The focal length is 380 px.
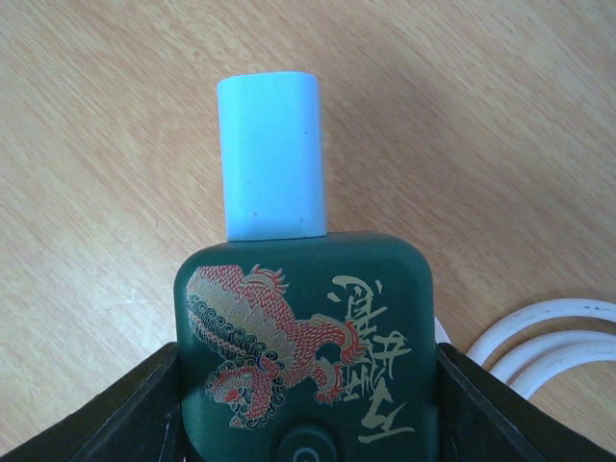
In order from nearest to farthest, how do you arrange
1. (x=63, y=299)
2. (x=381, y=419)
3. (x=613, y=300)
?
(x=381, y=419) → (x=613, y=300) → (x=63, y=299)

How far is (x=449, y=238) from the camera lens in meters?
0.158

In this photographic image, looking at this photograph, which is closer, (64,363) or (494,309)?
(494,309)

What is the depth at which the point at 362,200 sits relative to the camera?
16.2cm

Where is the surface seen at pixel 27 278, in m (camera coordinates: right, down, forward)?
(-0.134, 0.024, 0.180)

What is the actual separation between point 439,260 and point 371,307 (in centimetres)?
9.3

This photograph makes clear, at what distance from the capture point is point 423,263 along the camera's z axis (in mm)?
79

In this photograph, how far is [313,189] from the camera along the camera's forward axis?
94 mm

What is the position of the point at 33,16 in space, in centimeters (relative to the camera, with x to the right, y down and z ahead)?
(-12.7, -9.9, 17.5)

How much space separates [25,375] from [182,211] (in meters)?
0.114

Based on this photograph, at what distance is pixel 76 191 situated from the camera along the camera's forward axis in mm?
176

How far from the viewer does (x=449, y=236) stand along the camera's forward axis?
0.519ft

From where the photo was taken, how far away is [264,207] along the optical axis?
0.305 feet

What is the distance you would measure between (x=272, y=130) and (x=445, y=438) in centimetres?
8.2

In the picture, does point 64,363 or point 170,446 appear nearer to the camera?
point 170,446

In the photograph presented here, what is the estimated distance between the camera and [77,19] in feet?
0.568

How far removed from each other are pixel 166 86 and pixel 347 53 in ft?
0.268

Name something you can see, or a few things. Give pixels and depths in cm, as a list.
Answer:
- dark green socket block (308, 356): 7.8 cm
